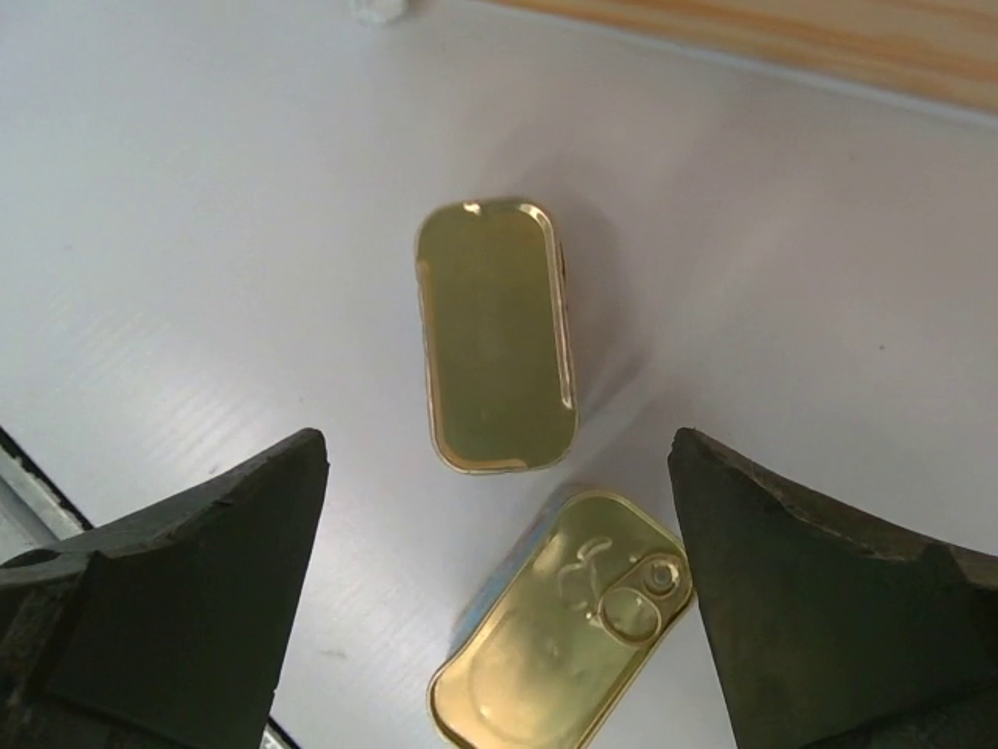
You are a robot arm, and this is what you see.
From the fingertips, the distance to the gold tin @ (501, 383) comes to 6.1 cm.
